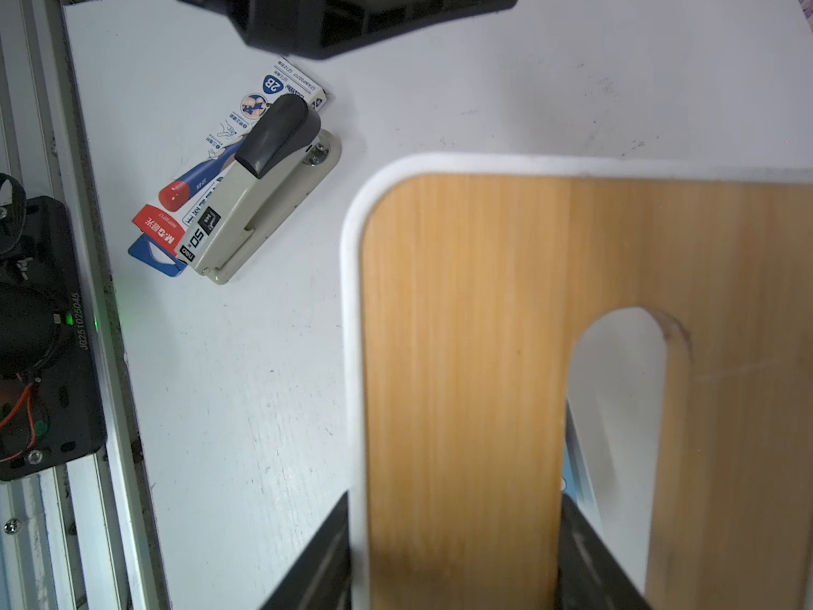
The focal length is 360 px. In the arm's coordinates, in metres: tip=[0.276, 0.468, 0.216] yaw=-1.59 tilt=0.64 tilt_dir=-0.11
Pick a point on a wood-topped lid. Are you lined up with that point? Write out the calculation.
Wood-topped lid: pixel (488, 319)
Where the gripper would land, going straight down: (451, 511)
Gap right in the image ≈ 0.005 m
Gap up in the image ≈ 0.043 m
Image right, in the arm's axes = (cos(yaw), sin(yaw)) = (cos(-1.59), sin(-1.59)) = (-0.019, -1.000)
Image up, in the arm's axes = (-sin(yaw), cos(yaw)) = (1.000, -0.019)
Move = gap right × image right + gap up × image up = 0.005 × (-0.019, -1.000) + 0.043 × (1.000, -0.019) = (0.043, -0.006) m
Goal = tip + move = (0.276, 0.468) + (0.043, -0.006) = (0.319, 0.462) m
Distance to move = √(0.043² + (-0.006)²) = 0.043 m
Lined up (within 0.02 m)? 0.043 ≥ 0.02, so no
